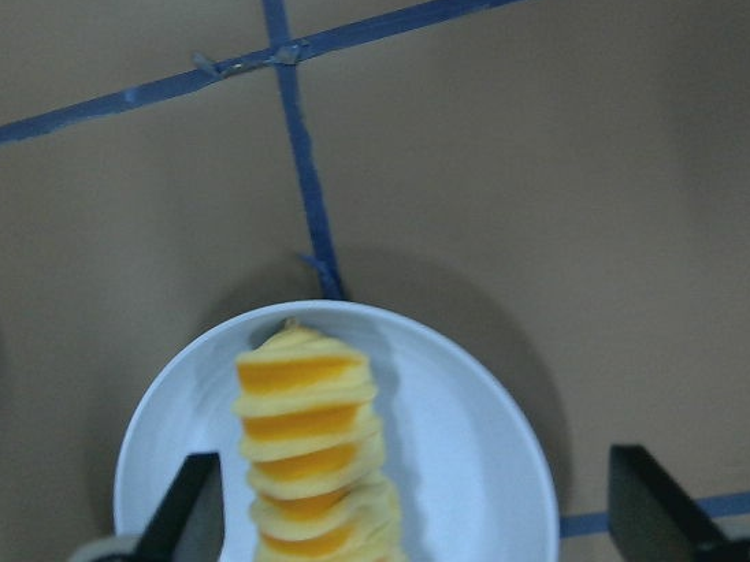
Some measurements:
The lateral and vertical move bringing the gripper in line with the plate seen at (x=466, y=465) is 3.4 centimeters to the right and 6.2 centimeters down.
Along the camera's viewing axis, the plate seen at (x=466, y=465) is 29.0 centimeters out.
